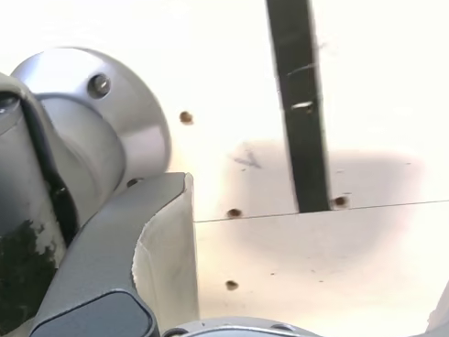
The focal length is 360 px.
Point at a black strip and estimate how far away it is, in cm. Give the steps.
Pixel: (289, 10)
Opposite edges: (282, 102), (319, 97)
Apparent size = √((319 - 282)² + (102 - 97)²) = 37 px
Real size ≈ 1.8 cm
Distance = focal length · real size / apparent size = 360 · 1.8 / 37 = 17.5 cm
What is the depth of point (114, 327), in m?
0.068
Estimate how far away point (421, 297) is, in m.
0.240
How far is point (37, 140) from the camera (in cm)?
13.3
